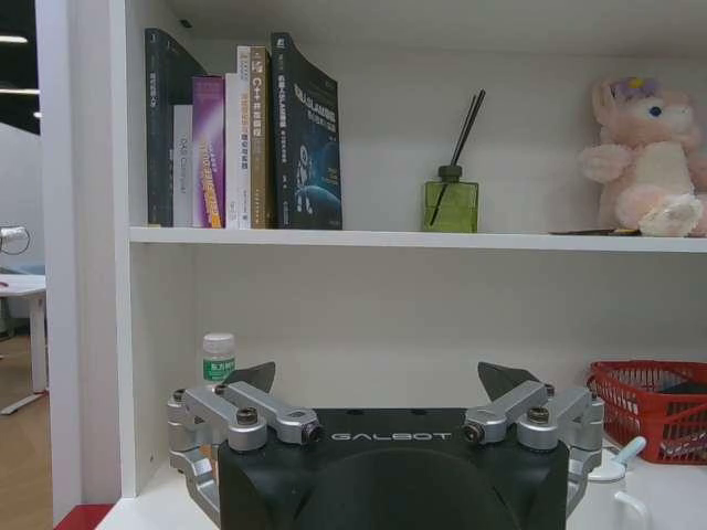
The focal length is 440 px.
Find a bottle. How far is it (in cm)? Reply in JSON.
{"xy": [219, 345], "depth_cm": 56.2}
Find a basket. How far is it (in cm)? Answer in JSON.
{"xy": [671, 420], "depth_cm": 62.8}
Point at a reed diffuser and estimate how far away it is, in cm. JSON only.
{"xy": [450, 198], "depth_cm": 73.3}
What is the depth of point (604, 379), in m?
0.729
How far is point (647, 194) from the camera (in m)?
0.609
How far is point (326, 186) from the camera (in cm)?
68.5
